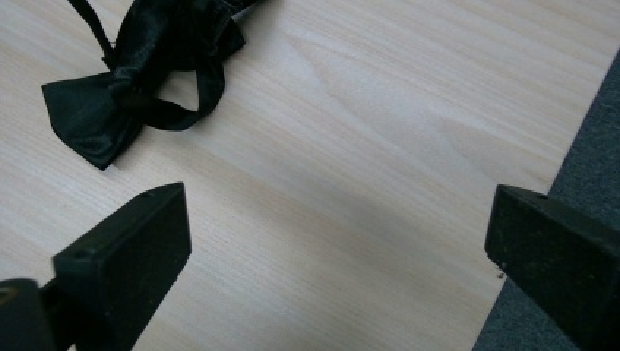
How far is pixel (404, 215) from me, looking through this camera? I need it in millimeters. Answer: It's 148 mm away.
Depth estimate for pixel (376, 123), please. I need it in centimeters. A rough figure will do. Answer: It's about 15 cm away.
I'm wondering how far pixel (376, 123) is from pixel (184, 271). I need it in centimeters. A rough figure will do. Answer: Approximately 12 cm.
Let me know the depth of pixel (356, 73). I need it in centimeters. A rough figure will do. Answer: Maybe 15 cm.
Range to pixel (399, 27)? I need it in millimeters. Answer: Looks like 155 mm.
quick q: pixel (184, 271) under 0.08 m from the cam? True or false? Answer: false
